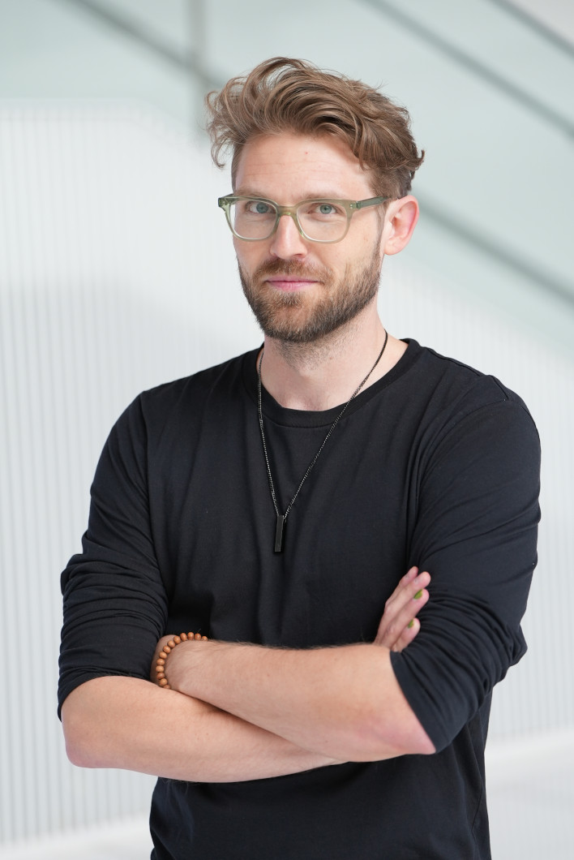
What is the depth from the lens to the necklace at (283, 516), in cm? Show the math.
Opposite edges: (387, 333), (274, 552)
Real span parallel to the image plane ≈ 24.3 cm
Span in the image = √((387 - 274)² + (552 - 333)²) = 246 px
Focal length ≈ 2710 px
Depth = focal length × real span / span in the image = 2710 × 24.3 / 246 = 267.7 cm
